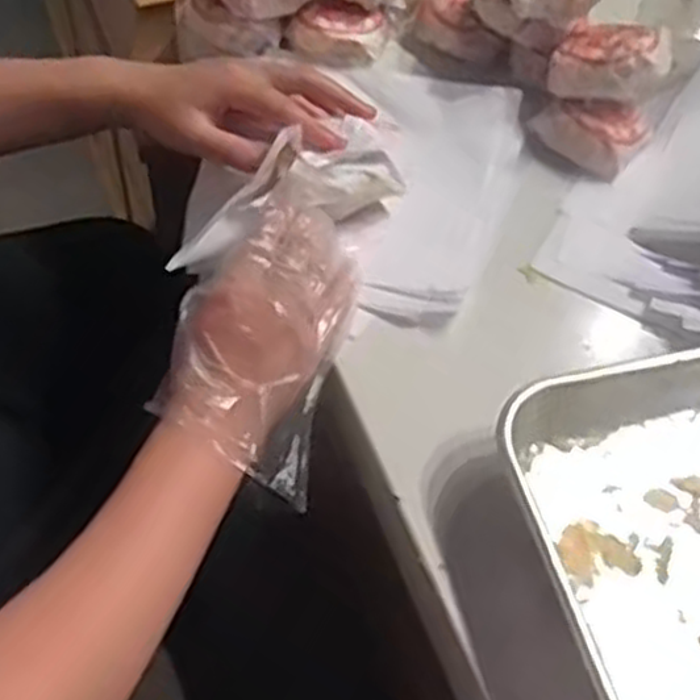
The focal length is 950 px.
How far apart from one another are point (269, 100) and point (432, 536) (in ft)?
0.926

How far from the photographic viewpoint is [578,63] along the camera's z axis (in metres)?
0.608

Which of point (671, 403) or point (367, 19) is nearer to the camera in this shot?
point (671, 403)

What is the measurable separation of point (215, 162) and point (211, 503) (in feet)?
0.821

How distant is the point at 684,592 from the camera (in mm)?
468

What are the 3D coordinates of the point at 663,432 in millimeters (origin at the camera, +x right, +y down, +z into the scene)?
(170, 44, 518)

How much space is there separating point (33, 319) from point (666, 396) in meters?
0.506

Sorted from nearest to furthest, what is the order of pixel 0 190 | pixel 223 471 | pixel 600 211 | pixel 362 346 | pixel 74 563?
pixel 74 563 < pixel 223 471 < pixel 362 346 < pixel 600 211 < pixel 0 190

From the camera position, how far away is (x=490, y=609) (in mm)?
478

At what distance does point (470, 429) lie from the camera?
51.8 centimetres

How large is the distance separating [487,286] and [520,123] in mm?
137

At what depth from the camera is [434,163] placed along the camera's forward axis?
2.042ft

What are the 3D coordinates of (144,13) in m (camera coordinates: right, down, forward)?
(-0.160, -0.262, 0.727)

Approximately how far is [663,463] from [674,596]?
0.072 metres

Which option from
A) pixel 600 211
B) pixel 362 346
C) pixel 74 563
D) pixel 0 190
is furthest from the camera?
pixel 0 190

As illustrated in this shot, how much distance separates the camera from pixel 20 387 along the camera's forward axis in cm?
70.5

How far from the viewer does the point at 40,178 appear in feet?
5.084

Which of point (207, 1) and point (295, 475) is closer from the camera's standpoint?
point (295, 475)

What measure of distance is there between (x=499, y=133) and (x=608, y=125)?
7.1cm

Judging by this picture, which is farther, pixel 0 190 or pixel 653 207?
pixel 0 190

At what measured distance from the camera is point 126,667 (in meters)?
0.433

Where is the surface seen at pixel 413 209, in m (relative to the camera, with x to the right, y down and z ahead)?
(0.041, -0.090, 0.604)

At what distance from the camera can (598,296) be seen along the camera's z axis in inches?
22.54
